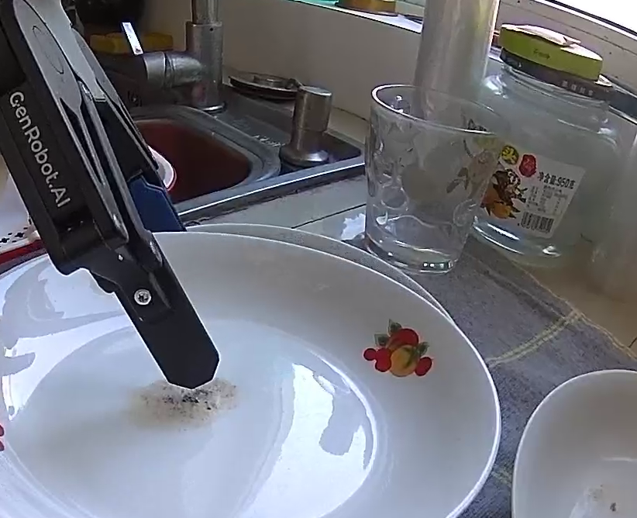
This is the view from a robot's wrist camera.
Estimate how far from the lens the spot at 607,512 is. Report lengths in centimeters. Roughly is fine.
21

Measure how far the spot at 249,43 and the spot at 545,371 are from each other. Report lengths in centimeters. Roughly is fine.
55

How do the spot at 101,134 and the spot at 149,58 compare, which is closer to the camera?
spot at 101,134

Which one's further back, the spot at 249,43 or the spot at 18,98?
spot at 249,43

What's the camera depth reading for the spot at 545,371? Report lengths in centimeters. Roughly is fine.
29

